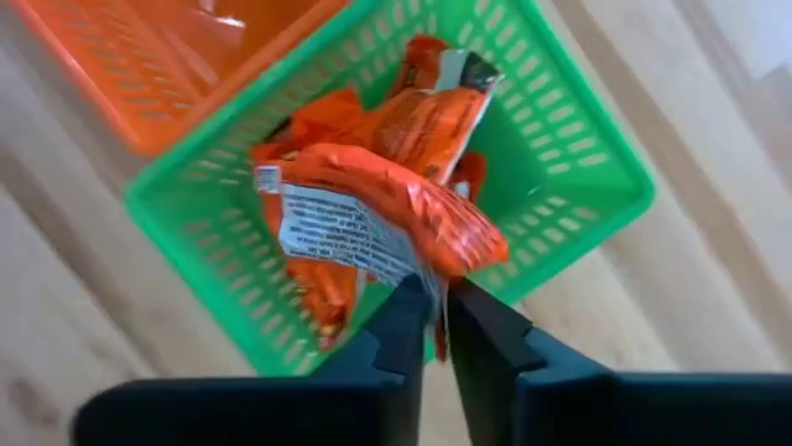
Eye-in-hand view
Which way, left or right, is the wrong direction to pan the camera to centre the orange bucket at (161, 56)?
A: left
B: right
B
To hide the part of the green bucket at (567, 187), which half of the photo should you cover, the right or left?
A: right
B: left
A
